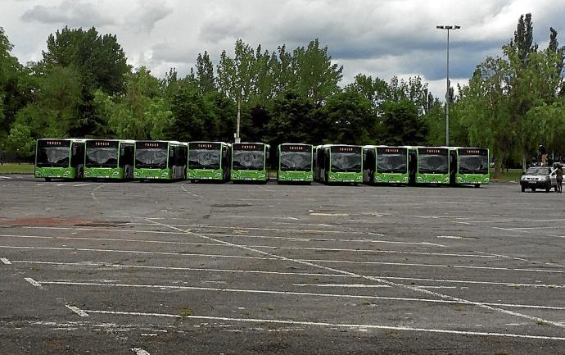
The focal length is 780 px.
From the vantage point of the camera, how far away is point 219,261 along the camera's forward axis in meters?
13.7

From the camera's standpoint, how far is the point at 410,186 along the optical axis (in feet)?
180

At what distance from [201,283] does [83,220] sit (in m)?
11.4

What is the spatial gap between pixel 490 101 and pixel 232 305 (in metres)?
61.7

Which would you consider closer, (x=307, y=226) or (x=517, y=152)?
(x=307, y=226)

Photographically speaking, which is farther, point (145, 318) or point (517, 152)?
point (517, 152)

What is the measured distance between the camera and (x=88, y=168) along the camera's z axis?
170 ft

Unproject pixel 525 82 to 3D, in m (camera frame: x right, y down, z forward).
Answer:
(20.97, -8.20, 67.25)

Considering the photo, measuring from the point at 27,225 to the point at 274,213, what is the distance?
840 cm

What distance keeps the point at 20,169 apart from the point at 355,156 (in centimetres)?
3985

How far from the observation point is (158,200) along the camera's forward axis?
3219cm

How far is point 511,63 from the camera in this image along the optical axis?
68125 millimetres

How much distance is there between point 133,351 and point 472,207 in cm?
2473

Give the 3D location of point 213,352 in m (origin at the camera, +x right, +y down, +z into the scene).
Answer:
(-0.64, 1.62, 7.25)

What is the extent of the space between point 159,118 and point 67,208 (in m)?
49.9

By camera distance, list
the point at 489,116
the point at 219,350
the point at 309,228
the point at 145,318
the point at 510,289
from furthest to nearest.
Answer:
the point at 489,116, the point at 309,228, the point at 510,289, the point at 145,318, the point at 219,350

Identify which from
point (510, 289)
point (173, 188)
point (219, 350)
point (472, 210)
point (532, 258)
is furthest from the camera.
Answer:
point (173, 188)

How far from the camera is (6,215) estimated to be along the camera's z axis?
23.4 meters

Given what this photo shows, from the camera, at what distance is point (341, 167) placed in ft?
173

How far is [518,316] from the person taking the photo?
920 cm

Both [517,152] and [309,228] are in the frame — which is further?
[517,152]

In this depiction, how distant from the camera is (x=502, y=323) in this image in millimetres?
8750

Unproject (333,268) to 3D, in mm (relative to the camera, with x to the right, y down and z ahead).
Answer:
(857, 1521, 13031)
